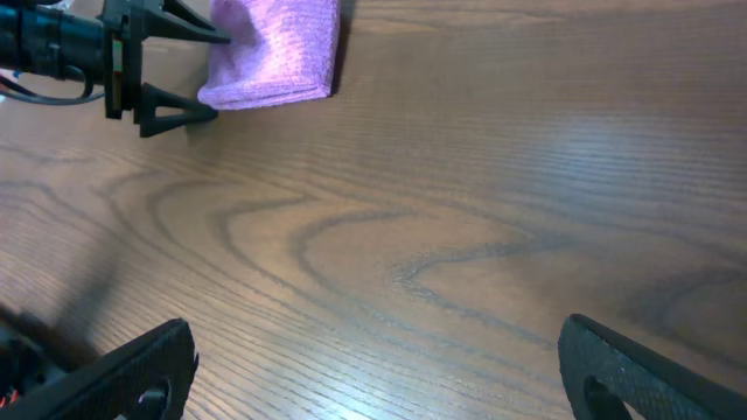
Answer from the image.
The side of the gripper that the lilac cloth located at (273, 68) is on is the left.
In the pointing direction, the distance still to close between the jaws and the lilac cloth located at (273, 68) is 32 cm.
